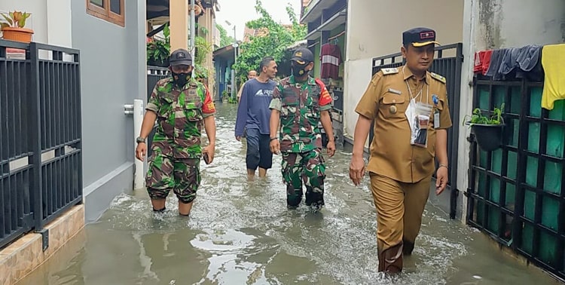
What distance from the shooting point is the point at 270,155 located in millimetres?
8547

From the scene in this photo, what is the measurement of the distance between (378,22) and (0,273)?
34.9ft

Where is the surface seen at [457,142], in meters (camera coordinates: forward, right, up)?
(6.26, 1.94, 0.00)

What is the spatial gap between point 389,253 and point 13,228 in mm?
2826

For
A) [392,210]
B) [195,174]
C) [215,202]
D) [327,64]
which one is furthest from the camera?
[327,64]

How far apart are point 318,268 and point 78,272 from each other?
191cm

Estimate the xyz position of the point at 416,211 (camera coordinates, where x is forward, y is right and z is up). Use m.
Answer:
(4.52, 1.07, -0.55)

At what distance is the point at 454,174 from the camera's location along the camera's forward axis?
6246 millimetres

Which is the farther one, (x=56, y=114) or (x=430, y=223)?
(x=430, y=223)

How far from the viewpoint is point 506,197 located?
5156mm

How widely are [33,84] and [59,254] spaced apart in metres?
1.45

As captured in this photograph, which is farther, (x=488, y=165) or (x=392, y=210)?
(x=488, y=165)

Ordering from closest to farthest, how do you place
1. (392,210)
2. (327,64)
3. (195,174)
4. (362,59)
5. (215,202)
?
(392,210) → (195,174) → (215,202) → (362,59) → (327,64)

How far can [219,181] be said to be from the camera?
28.9 feet

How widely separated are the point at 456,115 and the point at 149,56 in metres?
6.81

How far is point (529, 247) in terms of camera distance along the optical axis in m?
4.73

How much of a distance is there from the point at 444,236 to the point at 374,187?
1.68m

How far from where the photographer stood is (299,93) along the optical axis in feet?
21.0

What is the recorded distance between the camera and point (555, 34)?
19.0ft

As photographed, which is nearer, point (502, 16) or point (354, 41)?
point (502, 16)

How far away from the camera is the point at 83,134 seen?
604cm

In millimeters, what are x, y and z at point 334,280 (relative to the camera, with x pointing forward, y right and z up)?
(4383, 406, -1071)

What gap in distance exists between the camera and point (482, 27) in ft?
18.9
